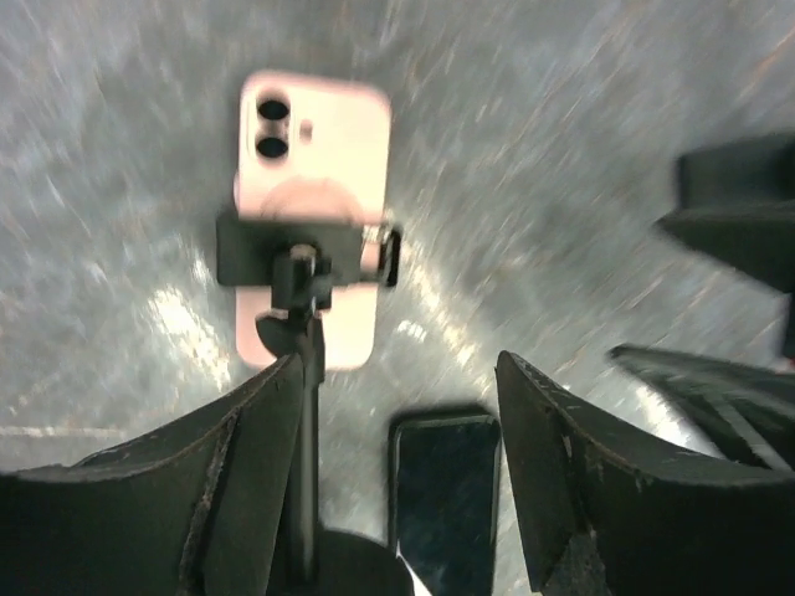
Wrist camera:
Q1. what sideways move puts the gripper in line with the pink phone?
A1. 4.4 cm left

Q2. From the fingertips, how far forward (along the gripper axis) is the pink phone?
A2. about 13.9 cm

